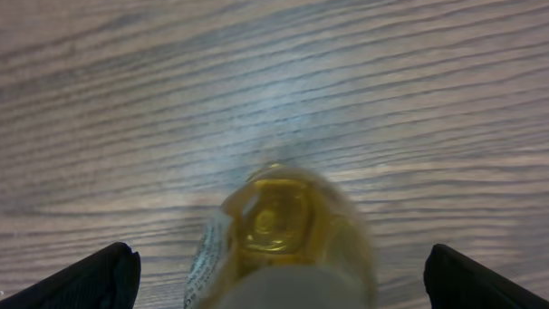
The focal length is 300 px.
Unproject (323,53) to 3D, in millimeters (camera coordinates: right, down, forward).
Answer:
(32, -67, 194)

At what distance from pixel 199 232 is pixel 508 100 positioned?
221 mm

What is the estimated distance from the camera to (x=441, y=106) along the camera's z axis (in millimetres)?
194

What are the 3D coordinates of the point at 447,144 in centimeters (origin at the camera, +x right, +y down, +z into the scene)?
(11.4, -0.7, 19.3)

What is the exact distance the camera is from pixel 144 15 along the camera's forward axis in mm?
193

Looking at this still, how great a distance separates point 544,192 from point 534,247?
37 millimetres

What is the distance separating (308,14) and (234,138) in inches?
3.77

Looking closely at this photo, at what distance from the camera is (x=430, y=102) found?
7.64 inches

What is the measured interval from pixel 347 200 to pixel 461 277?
0.113 meters

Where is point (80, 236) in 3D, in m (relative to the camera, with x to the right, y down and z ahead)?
(-0.124, 0.052, 0.185)

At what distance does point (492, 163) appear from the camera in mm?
193

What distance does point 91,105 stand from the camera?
0.189m

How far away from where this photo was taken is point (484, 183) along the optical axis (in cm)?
19.2

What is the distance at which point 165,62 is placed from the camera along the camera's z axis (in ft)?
0.629

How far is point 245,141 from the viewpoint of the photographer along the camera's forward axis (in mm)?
190

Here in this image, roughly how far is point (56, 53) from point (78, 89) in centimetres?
2.8

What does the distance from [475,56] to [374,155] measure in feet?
0.313

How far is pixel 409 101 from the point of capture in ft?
0.636
